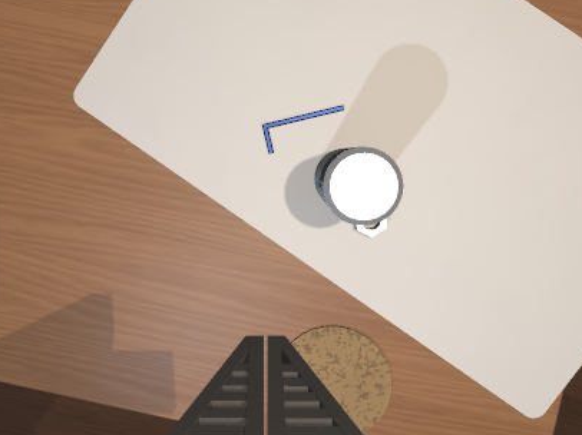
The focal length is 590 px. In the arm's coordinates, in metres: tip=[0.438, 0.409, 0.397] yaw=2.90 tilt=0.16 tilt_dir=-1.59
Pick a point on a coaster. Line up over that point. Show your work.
Coaster: pixel (349, 371)
Where the gripper would land: (280, 210)
Offset right in the image ≈ 0.060 m
Offset up in the image ≈ -0.145 m
Image right, in the arm's axes = (cos(yaw), sin(yaw)) = (cos(2.90), sin(2.90)) = (-0.971, 0.239)
Image up, in the arm's axes = (-sin(yaw), cos(yaw)) = (-0.239, -0.971)
Move = offset right * image right + offset up * image up = 0.060 * (-0.971, 0.239) + (-0.145) * (-0.239, -0.971) = (-0.024, 0.155) m
Target = tip + move = (0.438, 0.409) + (-0.024, 0.155) = (0.414, 0.564) m
Length of the move = sqrt((-0.024)^2 + 0.155^2) = 0.157 m
Lined up already (within 0.02 m)? 0.157 >= 0.02, so no
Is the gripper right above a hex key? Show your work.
Hex key: pixel (294, 119)
Where the gripper would land: (280, 210)
Offset right in the image ≈ 0.013 m
Offset up in the image ≈ 0.081 m
Image right, in the arm's axes = (cos(yaw), sin(yaw)) = (cos(2.90), sin(2.90)) = (-0.971, 0.239)
Image up, in the arm's axes = (-sin(yaw), cos(yaw)) = (-0.239, -0.971)
Move = offset right * image right + offset up * image up = 0.013 * (-0.971, 0.239) + 0.081 * (-0.239, -0.971) = (-0.032, -0.076) m
Target = tip + move = (0.438, 0.409) + (-0.032, -0.076) = (0.406, 0.333) m
Length of the move = sqrt((-0.032)^2 + (-0.076)^2) = 0.082 m
Lined up (within 0.02 m)? 0.082 >= 0.02, so no
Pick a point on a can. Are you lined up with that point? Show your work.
Can: pixel (359, 185)
Where the gripper would land: (280, 210)
Offset right in the image ≈ 0.053 m
Offset up in the image ≈ 0.030 m
Image right, in the arm's axes = (cos(yaw), sin(yaw)) = (cos(2.90), sin(2.90)) = (-0.971, 0.239)
Image up, in the arm's axes = (-sin(yaw), cos(yaw)) = (-0.239, -0.971)
Move = offset right * image right + offset up * image up = 0.053 * (-0.971, 0.239) + 0.030 * (-0.239, -0.971) = (-0.059, -0.016) m
Target = tip + move = (0.438, 0.409) + (-0.059, -0.016) = (0.379, 0.393) m
Length of the move = sqrt((-0.059)^2 + (-0.016)^2) = 0.061 m
Lined up (within 0.02 m)? 0.061 >= 0.02, so no
